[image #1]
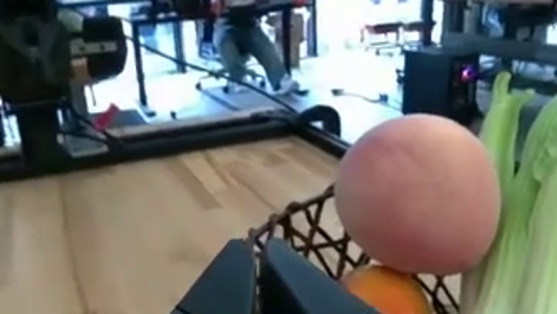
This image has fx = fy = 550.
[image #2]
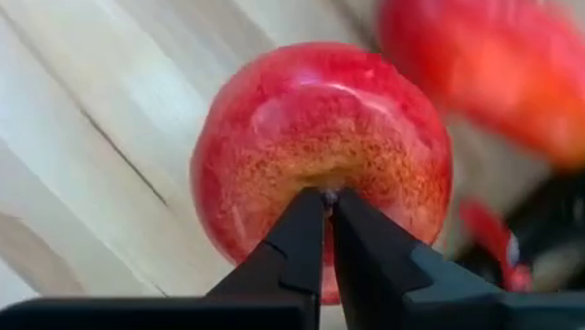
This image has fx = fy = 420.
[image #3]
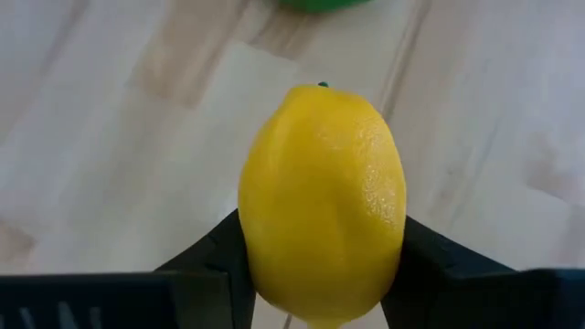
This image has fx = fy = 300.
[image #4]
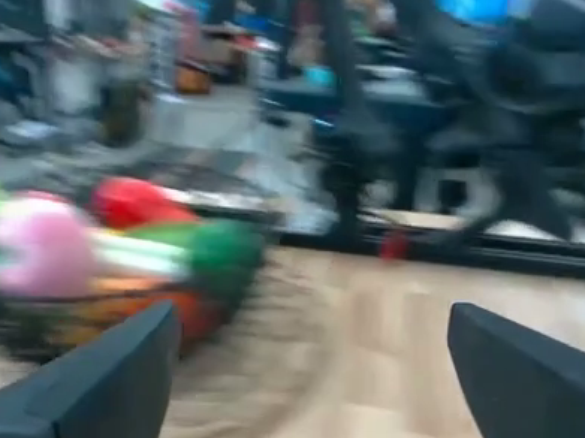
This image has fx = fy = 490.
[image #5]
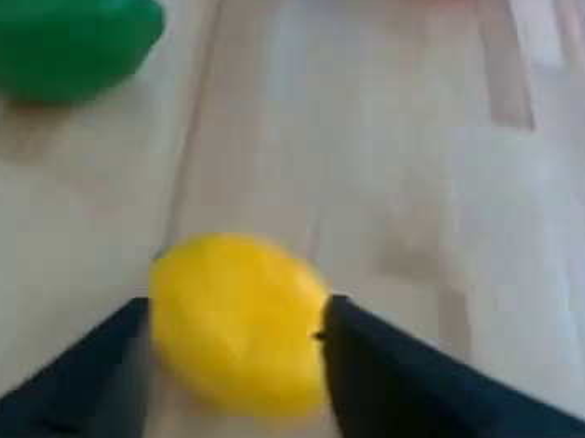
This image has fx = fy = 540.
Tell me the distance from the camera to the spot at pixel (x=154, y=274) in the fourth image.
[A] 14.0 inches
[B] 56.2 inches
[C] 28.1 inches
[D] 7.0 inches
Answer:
A
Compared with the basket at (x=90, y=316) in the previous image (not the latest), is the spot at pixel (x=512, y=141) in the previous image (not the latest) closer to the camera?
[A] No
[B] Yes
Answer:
A
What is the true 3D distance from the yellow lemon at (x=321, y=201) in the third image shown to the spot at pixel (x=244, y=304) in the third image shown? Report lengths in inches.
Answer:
1.3 inches
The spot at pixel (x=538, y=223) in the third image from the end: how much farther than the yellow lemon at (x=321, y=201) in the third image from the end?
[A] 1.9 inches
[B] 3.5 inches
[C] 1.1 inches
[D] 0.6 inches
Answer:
B
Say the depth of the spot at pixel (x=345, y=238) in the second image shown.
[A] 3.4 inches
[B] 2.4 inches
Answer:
A
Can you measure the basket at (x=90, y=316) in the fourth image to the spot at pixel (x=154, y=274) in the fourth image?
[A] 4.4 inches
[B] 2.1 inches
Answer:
B
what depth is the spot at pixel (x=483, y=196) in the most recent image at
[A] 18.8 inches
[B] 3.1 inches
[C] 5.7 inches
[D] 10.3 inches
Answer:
D
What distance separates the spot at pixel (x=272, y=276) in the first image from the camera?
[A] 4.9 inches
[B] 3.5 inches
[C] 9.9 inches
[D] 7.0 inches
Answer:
B
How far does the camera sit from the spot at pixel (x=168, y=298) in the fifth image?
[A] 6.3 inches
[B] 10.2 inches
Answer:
A
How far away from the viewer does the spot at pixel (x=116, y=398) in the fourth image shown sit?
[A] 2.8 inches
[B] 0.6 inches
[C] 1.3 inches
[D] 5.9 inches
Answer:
A
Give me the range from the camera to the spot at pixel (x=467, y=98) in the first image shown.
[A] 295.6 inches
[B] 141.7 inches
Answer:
B
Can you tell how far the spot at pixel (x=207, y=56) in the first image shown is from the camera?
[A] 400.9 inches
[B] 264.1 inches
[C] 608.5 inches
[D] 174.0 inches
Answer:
D
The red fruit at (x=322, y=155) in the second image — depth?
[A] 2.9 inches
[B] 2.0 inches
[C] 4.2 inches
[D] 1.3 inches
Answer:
C
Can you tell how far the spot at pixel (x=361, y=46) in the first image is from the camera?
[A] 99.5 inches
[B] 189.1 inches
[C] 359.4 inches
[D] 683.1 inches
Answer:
B
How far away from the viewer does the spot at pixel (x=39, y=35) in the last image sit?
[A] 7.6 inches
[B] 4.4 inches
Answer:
A
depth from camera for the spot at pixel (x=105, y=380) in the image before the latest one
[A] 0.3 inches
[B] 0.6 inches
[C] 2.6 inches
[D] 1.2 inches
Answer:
C
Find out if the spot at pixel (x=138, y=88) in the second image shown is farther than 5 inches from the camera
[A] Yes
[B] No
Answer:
A
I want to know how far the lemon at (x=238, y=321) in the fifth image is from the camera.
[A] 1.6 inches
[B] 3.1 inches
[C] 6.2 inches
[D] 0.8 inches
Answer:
C
